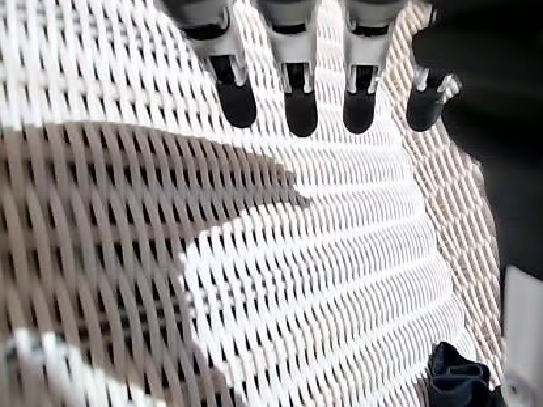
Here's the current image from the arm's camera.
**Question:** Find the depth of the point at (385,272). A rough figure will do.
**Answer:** 25 centimetres.

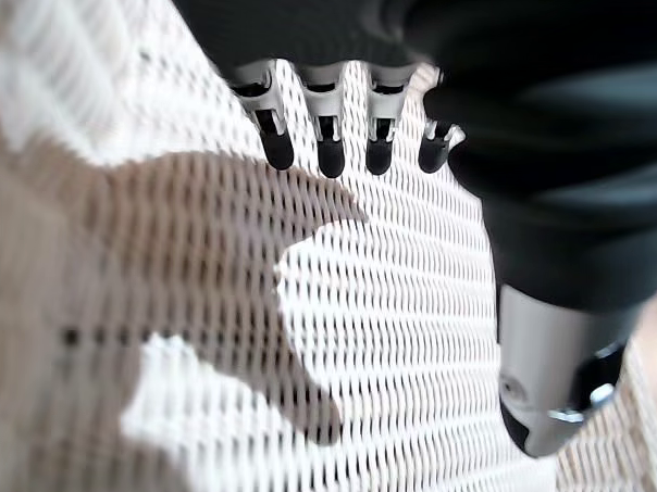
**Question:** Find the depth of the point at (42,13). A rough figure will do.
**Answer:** 8 centimetres.

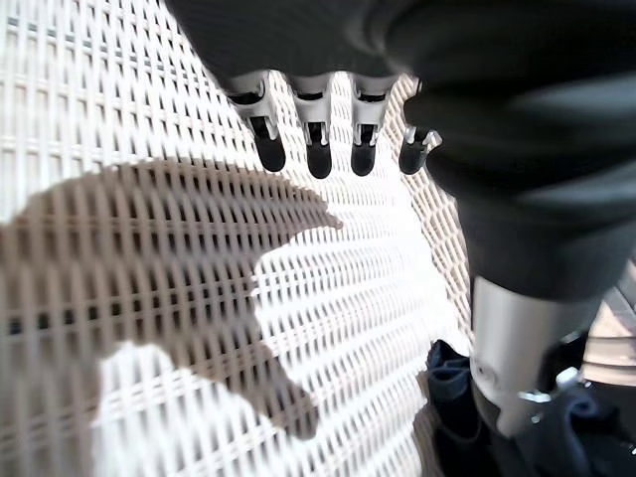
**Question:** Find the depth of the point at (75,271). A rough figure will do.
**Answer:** 10 centimetres.

